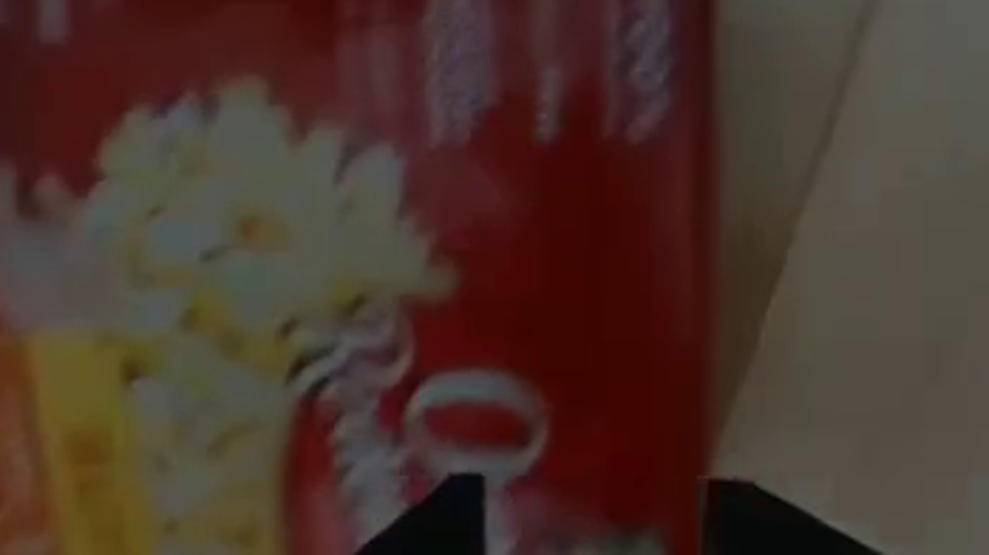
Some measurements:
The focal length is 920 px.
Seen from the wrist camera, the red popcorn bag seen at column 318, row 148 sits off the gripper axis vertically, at 4.1 centimetres up.
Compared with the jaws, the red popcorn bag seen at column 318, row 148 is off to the left.
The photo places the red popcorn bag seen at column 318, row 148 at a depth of 11.4 centimetres.
